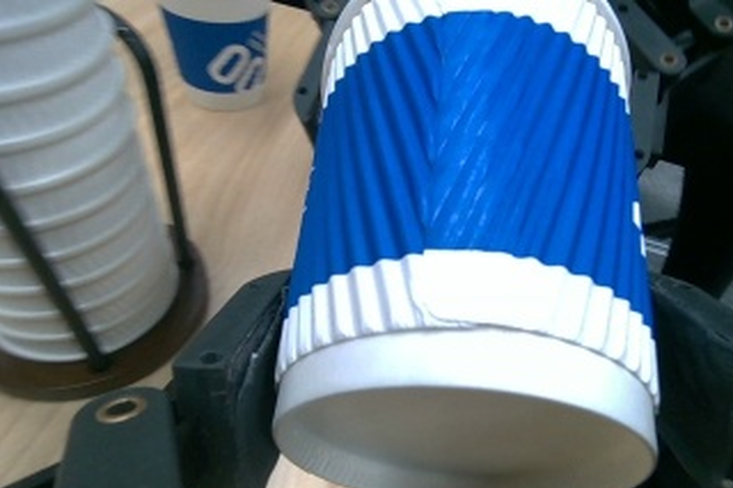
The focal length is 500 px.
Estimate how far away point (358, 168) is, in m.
0.07
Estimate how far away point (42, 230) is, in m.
0.16
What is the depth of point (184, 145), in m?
0.33
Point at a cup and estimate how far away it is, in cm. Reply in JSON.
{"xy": [216, 28], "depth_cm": 31.9}
